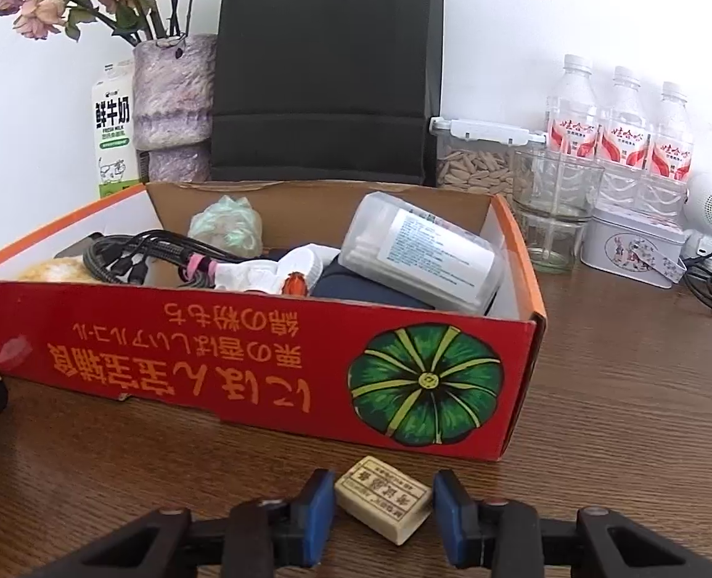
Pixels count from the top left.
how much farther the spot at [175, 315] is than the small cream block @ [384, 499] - 1.6 in
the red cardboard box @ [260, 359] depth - 7.2 in
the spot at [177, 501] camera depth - 6.3 in
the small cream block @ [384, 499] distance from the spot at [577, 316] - 9.7 in
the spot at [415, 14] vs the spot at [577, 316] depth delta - 3.2 in
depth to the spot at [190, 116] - 20.7 in
